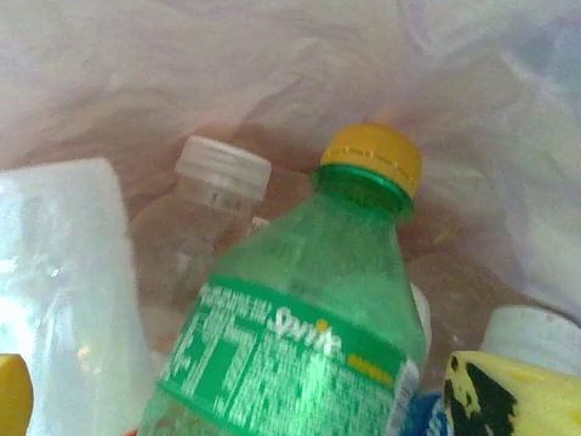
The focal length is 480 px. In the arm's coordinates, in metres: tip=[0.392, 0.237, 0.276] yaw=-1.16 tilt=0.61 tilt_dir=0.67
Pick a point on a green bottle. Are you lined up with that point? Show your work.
Green bottle: at (307, 367)
Going straight down, the gripper lands at: (244, 366)
Gap right in the picture: about 0.014 m
Gap up in the picture: about 0.000 m
Picture right, in the arm's axes = (cos(yaw), sin(yaw)) = (cos(-1.16), sin(-1.16)) = (0.399, -0.917)
Picture up, in the arm's axes = (-sin(yaw), cos(yaw)) = (0.917, 0.399)
Move = gap right * picture right + gap up * picture up = 0.014 * (0.399, -0.917) + 0.000 * (0.917, 0.399) = (0.006, -0.013) m
Target = tip + move = (0.392, 0.237) + (0.006, -0.013) = (0.398, 0.224) m
Distance to move = sqrt(0.006^2 + (-0.013)^2) = 0.014 m
Lined up (within 0.02 m)? 0.014 < 0.02, so yes
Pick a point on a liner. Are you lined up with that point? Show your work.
Liner: at (211, 15)
Going straight down, the gripper lands at: (244, 366)
Gap right in the picture: about -0.005 m
Gap up in the picture: about 0.076 m
Picture right, in the arm's axes = (cos(yaw), sin(yaw)) = (cos(-1.16), sin(-1.16)) = (0.399, -0.917)
Picture up, in the arm's axes = (-sin(yaw), cos(yaw)) = (0.917, 0.399)
Move = gap right * picture right + gap up * picture up = -0.005 * (0.399, -0.917) + 0.076 * (0.917, 0.399) = (0.068, 0.035) m
Target = tip + move = (0.392, 0.237) + (0.068, 0.035) = (0.460, 0.272) m
Distance to move = sqrt(0.068^2 + 0.035^2) = 0.076 m
Lined up (within 0.02 m)? 0.076 >= 0.02, so no
